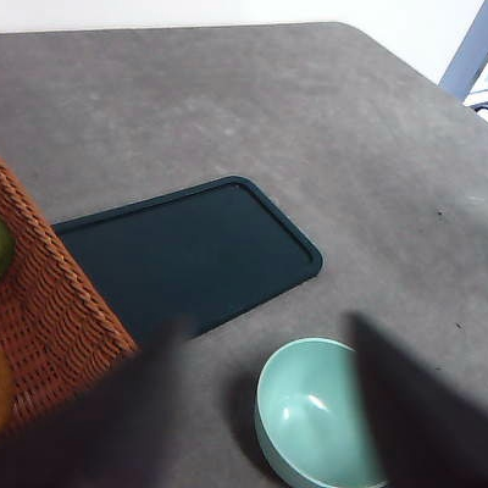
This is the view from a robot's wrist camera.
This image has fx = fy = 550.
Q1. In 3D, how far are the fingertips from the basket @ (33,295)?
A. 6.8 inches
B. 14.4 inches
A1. B. 14.4 inches

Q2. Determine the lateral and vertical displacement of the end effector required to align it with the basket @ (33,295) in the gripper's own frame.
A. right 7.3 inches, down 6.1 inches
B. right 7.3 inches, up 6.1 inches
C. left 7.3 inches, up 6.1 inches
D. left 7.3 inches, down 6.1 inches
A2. D. left 7.3 inches, down 6.1 inches

